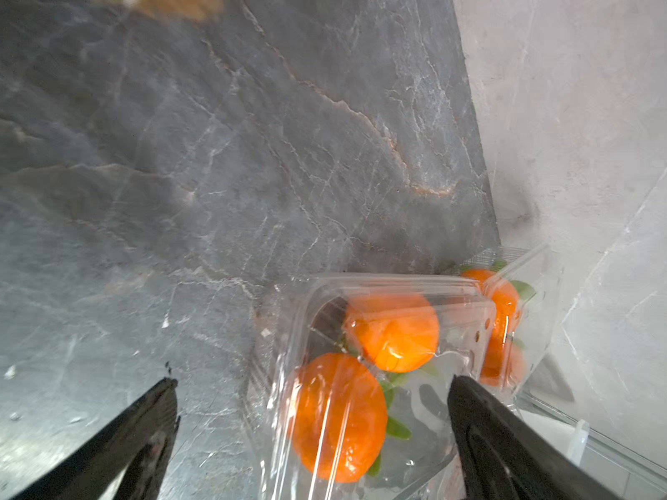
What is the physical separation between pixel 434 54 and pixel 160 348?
0.870 feet

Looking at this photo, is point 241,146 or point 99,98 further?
point 241,146

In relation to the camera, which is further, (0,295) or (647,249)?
(647,249)

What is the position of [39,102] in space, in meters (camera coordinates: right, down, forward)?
(-0.103, -0.048, 0.089)

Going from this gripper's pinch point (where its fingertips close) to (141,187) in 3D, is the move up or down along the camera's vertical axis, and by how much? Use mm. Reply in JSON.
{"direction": "up", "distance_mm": 72}

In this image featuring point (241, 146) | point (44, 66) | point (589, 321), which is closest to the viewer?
point (44, 66)

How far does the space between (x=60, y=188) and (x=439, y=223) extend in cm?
27.3

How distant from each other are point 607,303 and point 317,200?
43.5 centimetres

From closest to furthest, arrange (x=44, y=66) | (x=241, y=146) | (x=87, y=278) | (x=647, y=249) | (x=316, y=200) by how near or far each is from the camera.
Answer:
1. (x=44, y=66)
2. (x=87, y=278)
3. (x=241, y=146)
4. (x=316, y=200)
5. (x=647, y=249)

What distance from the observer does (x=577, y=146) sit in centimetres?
27.4

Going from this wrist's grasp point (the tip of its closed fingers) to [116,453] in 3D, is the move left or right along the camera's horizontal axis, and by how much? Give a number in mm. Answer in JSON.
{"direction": "left", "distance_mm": 45}

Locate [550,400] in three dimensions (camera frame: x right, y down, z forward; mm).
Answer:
(527, 342, 734)

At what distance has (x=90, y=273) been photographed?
110mm

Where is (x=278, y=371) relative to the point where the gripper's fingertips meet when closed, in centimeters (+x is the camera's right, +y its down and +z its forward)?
(-3.1, 2.8, 8.9)

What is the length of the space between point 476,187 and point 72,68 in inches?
13.02

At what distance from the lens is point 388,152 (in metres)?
0.210

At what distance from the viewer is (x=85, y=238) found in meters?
0.106

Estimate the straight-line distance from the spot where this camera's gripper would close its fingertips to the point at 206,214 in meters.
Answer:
0.093

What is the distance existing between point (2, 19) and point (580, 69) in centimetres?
34.3

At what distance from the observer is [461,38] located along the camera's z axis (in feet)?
0.843

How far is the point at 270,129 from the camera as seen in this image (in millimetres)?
146

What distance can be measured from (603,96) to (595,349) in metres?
0.411

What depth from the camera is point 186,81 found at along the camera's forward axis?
0.116 m

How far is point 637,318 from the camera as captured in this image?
1.253 feet

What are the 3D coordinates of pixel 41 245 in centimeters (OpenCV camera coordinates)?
(-11.0, -0.2, 9.8)

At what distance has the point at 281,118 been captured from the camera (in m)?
0.149
